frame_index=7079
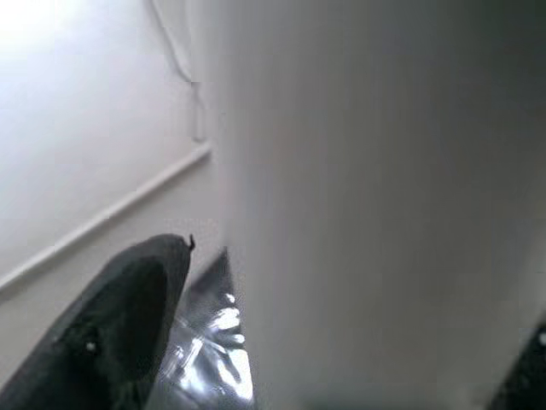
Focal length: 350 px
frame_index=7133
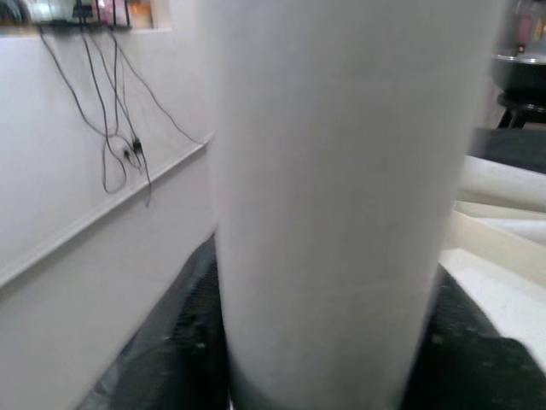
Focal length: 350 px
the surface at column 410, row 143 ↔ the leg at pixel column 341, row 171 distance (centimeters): 1.3
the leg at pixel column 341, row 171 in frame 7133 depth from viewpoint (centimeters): 6.2
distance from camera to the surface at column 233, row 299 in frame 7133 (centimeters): 6.1
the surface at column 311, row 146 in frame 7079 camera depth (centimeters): 7.4
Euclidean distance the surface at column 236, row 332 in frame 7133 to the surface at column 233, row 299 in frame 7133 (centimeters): 0.6
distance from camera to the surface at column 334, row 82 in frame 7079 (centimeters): 6.6
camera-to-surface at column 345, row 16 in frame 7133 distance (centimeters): 5.4
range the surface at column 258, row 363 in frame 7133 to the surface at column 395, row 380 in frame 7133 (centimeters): 2.4
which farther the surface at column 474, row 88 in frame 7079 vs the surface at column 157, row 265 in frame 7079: surface at column 157, row 265 in frame 7079
